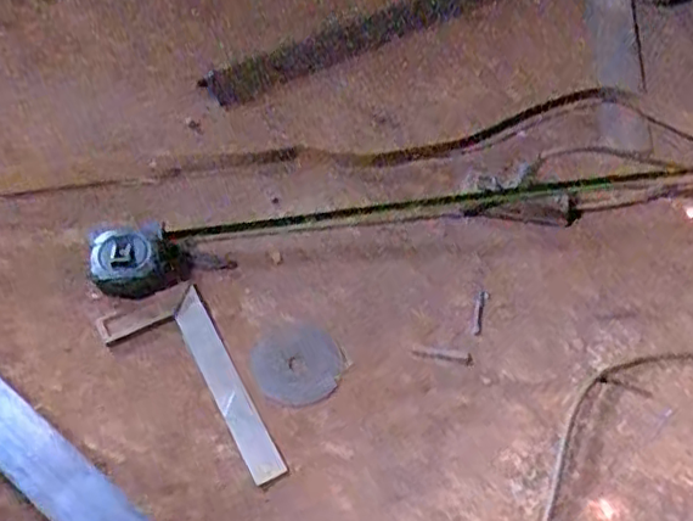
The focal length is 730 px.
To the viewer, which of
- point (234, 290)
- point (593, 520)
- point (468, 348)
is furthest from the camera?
point (234, 290)

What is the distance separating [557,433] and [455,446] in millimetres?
86

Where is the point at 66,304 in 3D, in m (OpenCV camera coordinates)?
(-0.261, 0.041, 0.676)

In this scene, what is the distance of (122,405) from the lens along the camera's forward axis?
2.078 feet

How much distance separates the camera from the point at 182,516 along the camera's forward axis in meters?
0.556

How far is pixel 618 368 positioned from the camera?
0.624 m

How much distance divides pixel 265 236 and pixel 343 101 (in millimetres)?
214

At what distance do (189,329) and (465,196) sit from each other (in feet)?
0.970

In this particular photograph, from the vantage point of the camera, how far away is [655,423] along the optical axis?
1.963ft

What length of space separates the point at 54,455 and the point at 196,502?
123 millimetres

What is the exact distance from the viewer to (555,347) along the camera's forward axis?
0.628 m

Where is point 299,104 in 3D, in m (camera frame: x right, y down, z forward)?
(-0.049, -0.165, 0.765)

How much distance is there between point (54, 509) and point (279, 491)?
0.565 feet

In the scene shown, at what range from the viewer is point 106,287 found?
27.12 inches

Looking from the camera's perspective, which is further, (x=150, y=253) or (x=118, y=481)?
(x=150, y=253)

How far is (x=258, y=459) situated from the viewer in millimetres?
576

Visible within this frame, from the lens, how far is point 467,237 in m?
0.697

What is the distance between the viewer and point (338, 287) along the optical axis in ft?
2.173

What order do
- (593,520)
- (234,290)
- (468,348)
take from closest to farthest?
1. (593,520)
2. (468,348)
3. (234,290)

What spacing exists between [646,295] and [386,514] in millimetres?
314

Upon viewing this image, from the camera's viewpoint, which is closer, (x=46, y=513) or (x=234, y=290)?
(x=46, y=513)

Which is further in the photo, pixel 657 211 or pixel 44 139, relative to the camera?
pixel 657 211

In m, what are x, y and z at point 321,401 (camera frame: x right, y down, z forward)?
(-0.021, 0.117, 0.603)
